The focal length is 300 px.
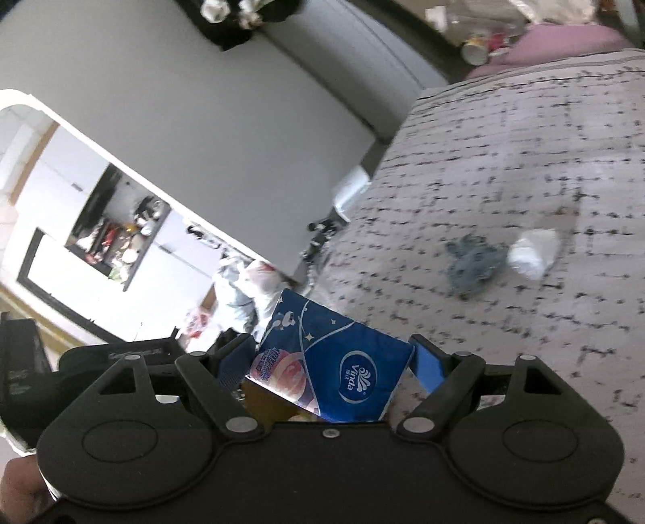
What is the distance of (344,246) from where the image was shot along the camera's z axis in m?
0.472

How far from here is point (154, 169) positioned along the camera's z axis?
104.6 centimetres

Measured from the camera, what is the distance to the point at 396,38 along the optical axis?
0.874 m

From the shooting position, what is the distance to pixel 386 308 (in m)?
0.349

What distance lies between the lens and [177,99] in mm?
1018

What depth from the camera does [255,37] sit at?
3.657 feet

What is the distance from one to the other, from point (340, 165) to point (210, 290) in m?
1.558

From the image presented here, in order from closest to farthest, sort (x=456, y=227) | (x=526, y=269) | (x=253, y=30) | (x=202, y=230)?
(x=526, y=269)
(x=456, y=227)
(x=253, y=30)
(x=202, y=230)

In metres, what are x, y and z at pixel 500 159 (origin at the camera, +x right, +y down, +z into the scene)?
(0.205, -0.130, 0.308)

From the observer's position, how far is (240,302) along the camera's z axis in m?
1.540

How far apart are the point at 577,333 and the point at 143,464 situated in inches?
9.88

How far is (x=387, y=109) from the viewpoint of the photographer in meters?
1.311

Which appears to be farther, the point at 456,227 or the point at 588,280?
the point at 456,227

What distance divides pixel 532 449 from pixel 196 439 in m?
0.066

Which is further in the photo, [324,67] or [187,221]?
[187,221]

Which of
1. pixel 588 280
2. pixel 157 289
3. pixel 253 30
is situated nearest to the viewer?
pixel 588 280

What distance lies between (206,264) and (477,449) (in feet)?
8.261

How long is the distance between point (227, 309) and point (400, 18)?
1.527 m

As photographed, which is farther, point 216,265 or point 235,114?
point 216,265

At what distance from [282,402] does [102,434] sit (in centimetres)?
33.3

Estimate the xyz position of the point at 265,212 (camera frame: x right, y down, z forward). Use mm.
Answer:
(-296, -244, 1326)

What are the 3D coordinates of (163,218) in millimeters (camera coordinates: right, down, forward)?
(-1324, -380, 2105)

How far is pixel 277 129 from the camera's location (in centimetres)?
128.3
